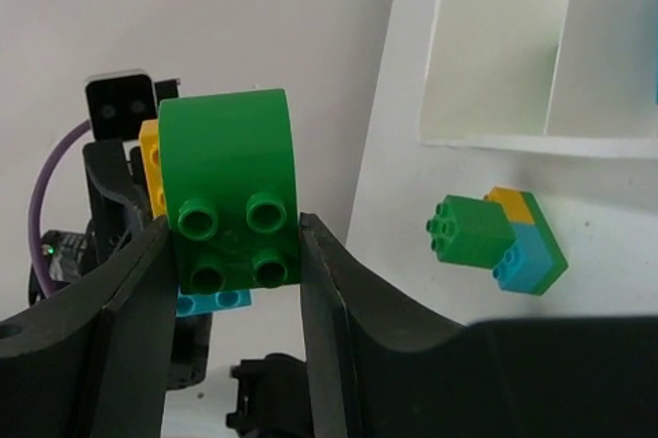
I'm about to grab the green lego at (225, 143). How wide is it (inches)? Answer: 1.2 in
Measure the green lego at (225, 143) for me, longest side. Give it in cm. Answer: 4.8 cm
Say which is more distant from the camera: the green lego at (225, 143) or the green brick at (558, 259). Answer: the green brick
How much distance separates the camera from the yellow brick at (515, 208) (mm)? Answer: 355 mm
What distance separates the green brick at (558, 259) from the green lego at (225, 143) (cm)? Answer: 28.1 cm
